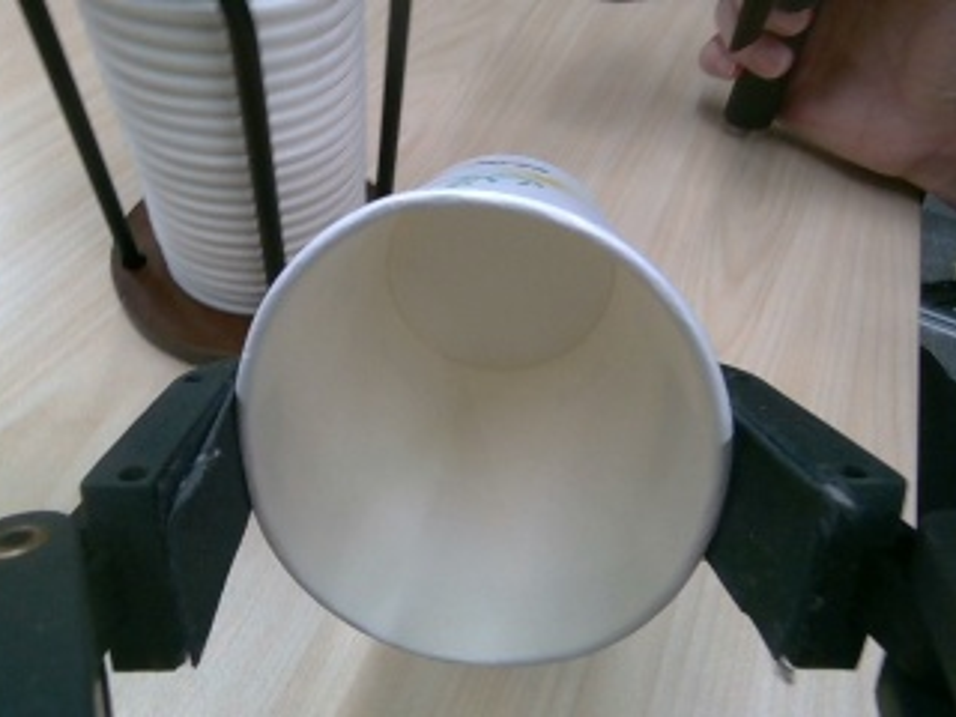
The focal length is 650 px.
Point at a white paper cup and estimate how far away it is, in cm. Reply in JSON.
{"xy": [488, 416], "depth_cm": 13.4}
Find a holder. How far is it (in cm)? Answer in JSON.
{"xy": [198, 333], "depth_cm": 21.2}
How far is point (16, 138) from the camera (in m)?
0.28
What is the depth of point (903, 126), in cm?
28.8
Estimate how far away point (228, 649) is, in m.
0.17
